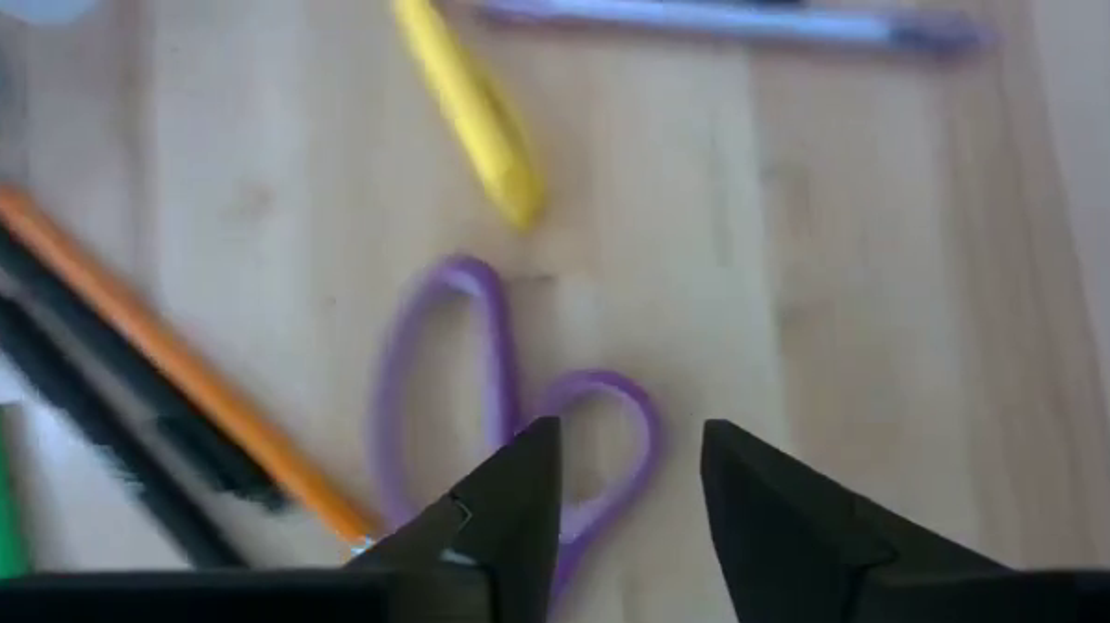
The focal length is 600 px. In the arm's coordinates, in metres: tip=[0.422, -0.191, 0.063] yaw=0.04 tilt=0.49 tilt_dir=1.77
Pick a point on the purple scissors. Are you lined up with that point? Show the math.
Purple scissors: at (464, 275)
Spot straight below the gripper: (634, 437)
Gap right in the image ≈ -0.045 m
Gap up in the image ≈ 0.044 m
Image right, in the arm's axes = (cos(yaw), sin(yaw)) = (cos(0.04), sin(0.04)) = (0.999, 0.040)
Image up, in the arm's axes = (-sin(yaw), cos(yaw)) = (-0.040, 0.999)
Move = gap right × image right + gap up × image up = -0.045 × (0.999, 0.040) + 0.044 × (-0.040, 0.999) = (-0.047, 0.042) m
New position = tip + move = (0.422, -0.191) + (-0.047, 0.042) = (0.375, -0.149) m
Length of the move = √((-0.047)² + 0.042²) = 0.063 m
Lined up (within 0.02 m)? 0.063 ≥ 0.02, so no
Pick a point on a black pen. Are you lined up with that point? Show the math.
Black pen: at (39, 358)
Spot straight below the gripper: (634, 437)
Gap right in the image ≈ -0.172 m
Gap up in the image ≈ 0.023 m
Image right, in the arm's axes = (cos(yaw), sin(yaw)) = (cos(0.04), sin(0.04)) = (0.999, 0.040)
Image up, in the arm's axes = (-sin(yaw), cos(yaw)) = (-0.040, 0.999)
Move = gap right × image right + gap up × image up = -0.172 × (0.999, 0.040) + 0.023 × (-0.040, 0.999) = (-0.173, 0.016) m
New position = tip + move = (0.422, -0.191) + (-0.173, 0.016) = (0.249, -0.175) m
Length of the move = √((-0.173)² + 0.016²) = 0.174 m
Lined up (within 0.02 m)? 0.174 ≥ 0.02, so no
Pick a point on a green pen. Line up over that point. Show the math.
Green pen: at (10, 555)
Spot straight below the gripper: (634, 437)
Gap right in the image ≈ -0.184 m
Gap up in the image ≈ -0.035 m
Image right, in the arm's axes = (cos(yaw), sin(yaw)) = (cos(0.04), sin(0.04)) = (0.999, 0.040)
Image up, in the arm's axes = (-sin(yaw), cos(yaw)) = (-0.040, 0.999)
Move = gap right × image right + gap up × image up = -0.184 × (0.999, 0.040) + (-0.035) × (-0.040, 0.999) = (-0.182, -0.042) m
New position = tip + move = (0.422, -0.191) + (-0.182, -0.042) = (0.240, -0.233) m
Length of the move = √((-0.182)² + (-0.042)²) = 0.187 m
Lined up before the move (within 0.02 m)? 0.187 ≥ 0.02, so no
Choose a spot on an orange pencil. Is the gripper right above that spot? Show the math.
Orange pencil: at (10, 204)
Spot straight below the gripper: (634, 437)
Gap right in the image ≈ -0.191 m
Gap up in the image ≈ 0.072 m
Image right, in the arm's axes = (cos(yaw), sin(yaw)) = (cos(0.04), sin(0.04)) = (0.999, 0.040)
Image up, in the arm's axes = (-sin(yaw), cos(yaw)) = (-0.040, 0.999)
Move = gap right × image right + gap up × image up = -0.191 × (0.999, 0.040) + 0.072 × (-0.040, 0.999) = (-0.194, 0.064) m
New position = tip + move = (0.422, -0.191) + (-0.194, 0.064) = (0.228, -0.127) m
Length of the move = √((-0.194)² + 0.064²) = 0.204 m
Lined up (within 0.02 m)? 0.204 ≥ 0.02, so no
